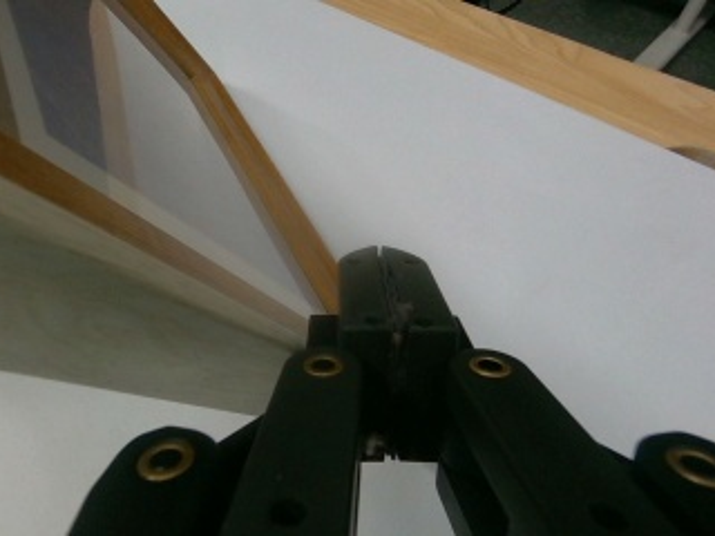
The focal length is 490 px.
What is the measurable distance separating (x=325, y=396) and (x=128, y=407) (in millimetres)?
163

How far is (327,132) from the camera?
11.40 inches

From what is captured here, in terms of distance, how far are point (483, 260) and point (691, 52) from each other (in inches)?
61.64

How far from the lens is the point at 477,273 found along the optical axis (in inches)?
9.22

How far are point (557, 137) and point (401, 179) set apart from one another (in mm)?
97

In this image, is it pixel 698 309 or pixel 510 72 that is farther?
pixel 510 72

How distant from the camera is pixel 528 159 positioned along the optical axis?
0.276 m

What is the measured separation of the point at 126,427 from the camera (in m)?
0.192

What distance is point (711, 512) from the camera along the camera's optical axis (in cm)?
5.2

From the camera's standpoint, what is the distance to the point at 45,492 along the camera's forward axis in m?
0.178

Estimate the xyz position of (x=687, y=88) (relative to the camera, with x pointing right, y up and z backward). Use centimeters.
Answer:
(22.4, 12.3, -34.2)

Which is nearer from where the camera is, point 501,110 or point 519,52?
point 501,110

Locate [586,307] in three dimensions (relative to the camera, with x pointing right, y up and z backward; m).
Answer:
(0.102, -0.018, -0.224)

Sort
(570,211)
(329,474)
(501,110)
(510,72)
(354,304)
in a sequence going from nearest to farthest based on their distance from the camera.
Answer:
1. (329,474)
2. (354,304)
3. (570,211)
4. (501,110)
5. (510,72)

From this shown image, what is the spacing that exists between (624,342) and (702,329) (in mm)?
35

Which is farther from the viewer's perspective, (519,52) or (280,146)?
(519,52)

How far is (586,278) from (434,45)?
0.228 meters

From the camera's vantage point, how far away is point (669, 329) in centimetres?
21.8

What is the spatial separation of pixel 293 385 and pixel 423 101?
0.271 metres

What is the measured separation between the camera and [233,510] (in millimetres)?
48

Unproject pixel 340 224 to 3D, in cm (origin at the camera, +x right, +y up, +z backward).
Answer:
(-0.9, 2.3, -25.1)

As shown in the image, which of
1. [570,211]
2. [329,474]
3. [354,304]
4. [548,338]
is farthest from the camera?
[570,211]

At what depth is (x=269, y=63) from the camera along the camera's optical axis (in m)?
0.330
